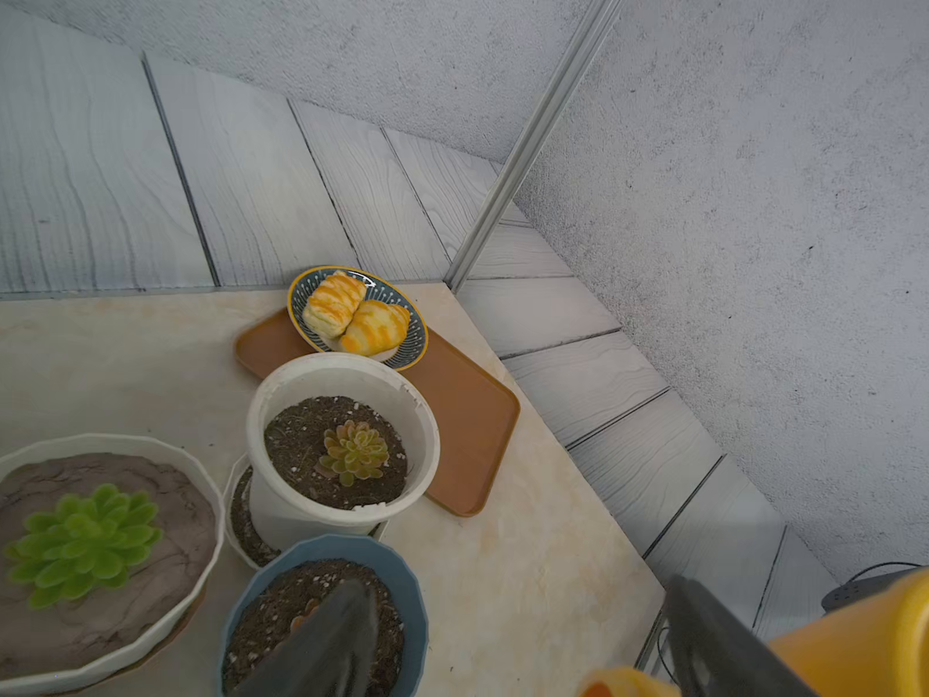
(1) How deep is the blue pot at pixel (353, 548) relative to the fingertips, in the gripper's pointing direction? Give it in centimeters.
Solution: ~16.2 centimeters.
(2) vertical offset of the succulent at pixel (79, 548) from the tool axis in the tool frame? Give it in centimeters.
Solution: Down by 9.9 centimeters.
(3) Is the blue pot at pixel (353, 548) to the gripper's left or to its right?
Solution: Left.
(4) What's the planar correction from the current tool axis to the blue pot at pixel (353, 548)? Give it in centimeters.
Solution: Left by 12.8 centimeters / down by 18.0 centimeters.
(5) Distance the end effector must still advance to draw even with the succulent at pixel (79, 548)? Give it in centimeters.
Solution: ~9.5 centimeters.
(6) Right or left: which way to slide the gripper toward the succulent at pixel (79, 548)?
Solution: Left.
